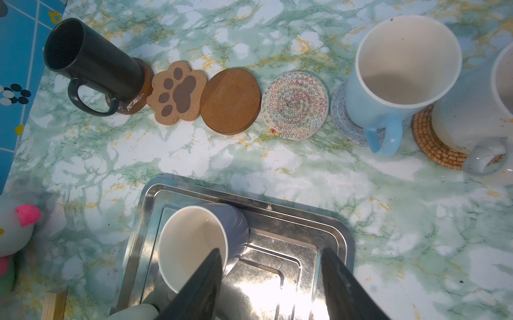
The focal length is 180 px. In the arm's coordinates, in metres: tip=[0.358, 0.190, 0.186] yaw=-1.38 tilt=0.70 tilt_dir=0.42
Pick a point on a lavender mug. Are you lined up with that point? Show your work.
Lavender mug: pixel (236, 227)
Spot straight below the gripper: (288, 220)
Error right in the image ≈ -0.062 m
Error up in the image ≈ -0.004 m
Image right, in the arm's axes = (cos(yaw), sin(yaw)) = (cos(-1.38), sin(-1.38)) = (0.190, -0.982)
Image up, in the arm's axes = (-sin(yaw), cos(yaw)) = (0.982, 0.190)
Move = error right * image right + error up * image up = -0.062 * (0.190, -0.982) + (-0.004) * (0.982, 0.190) = (-0.016, 0.060) m
Goal = tip + move = (0.358, 0.190) + (-0.016, 0.060) = (0.342, 0.250) m
Distance to move = sqrt((-0.016)^2 + 0.060^2) = 0.062 m
Lined up (within 0.02 m)? 0.062 >= 0.02, so no
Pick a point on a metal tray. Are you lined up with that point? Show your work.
Metal tray: pixel (291, 230)
Spot straight below the gripper: (288, 220)
Error right in the image ≈ 0.004 m
Error up in the image ≈ -0.013 m
Image right, in the arm's axes = (cos(yaw), sin(yaw)) = (cos(-1.38), sin(-1.38)) = (0.190, -0.982)
Image up, in the arm's axes = (-sin(yaw), cos(yaw)) = (0.982, 0.190)
Move = error right * image right + error up * image up = 0.004 * (0.190, -0.982) + (-0.013) * (0.982, 0.190) = (-0.012, -0.006) m
Goal = tip + move = (0.358, 0.190) + (-0.012, -0.006) = (0.346, 0.184) m
Distance to move = sqrt((-0.012)^2 + (-0.006)^2) = 0.013 m
Lined up (within 0.02 m)? 0.013 < 0.02, so yes
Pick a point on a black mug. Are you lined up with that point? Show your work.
Black mug: pixel (91, 58)
Spot straight below the gripper: (288, 220)
Error right in the image ≈ -0.283 m
Error up in the image ≈ 0.218 m
Image right, in the arm's axes = (cos(yaw), sin(yaw)) = (cos(-1.38), sin(-1.38)) = (0.190, -0.982)
Image up, in the arm's axes = (-sin(yaw), cos(yaw)) = (0.982, 0.190)
Move = error right * image right + error up * image up = -0.283 * (0.190, -0.982) + 0.218 * (0.982, 0.190) = (0.160, 0.319) m
Goal = tip + move = (0.358, 0.190) + (0.160, 0.319) = (0.518, 0.509) m
Distance to move = sqrt(0.160^2 + 0.319^2) = 0.357 m
Lined up (within 0.02 m)? 0.357 >= 0.02, so no
